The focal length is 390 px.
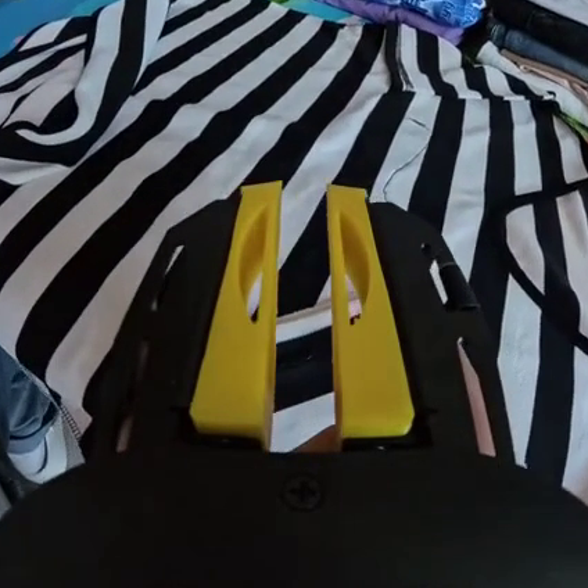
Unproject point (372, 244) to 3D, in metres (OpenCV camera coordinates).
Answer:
(0.019, -0.012, 0.093)

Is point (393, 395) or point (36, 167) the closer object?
point (393, 395)

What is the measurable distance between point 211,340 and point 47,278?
0.258 metres

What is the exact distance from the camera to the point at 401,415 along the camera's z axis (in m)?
0.067

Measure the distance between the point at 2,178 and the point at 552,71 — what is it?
77.8cm

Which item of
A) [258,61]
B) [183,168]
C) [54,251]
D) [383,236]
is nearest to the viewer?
[383,236]

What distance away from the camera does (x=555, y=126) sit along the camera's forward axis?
0.465 meters

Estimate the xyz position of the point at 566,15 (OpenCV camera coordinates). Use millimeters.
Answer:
(425, -393, 398)

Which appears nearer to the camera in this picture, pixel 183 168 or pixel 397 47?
pixel 183 168

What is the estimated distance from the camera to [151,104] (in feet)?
1.238

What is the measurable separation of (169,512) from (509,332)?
0.310 meters

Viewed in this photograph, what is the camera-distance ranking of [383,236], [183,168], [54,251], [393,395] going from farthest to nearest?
[183,168]
[54,251]
[383,236]
[393,395]

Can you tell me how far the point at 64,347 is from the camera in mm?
251

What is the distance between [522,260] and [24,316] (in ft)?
1.390

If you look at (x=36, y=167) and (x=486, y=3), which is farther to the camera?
(x=486, y=3)

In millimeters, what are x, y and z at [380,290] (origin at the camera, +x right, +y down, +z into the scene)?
(19, 0, 85)

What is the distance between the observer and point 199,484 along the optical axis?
0.054 m

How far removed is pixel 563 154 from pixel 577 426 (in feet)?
1.213

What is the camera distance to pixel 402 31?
0.501 metres

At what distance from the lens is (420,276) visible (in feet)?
0.283

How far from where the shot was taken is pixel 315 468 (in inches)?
2.21

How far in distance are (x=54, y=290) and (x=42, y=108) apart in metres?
0.239

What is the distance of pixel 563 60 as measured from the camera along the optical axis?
458 mm
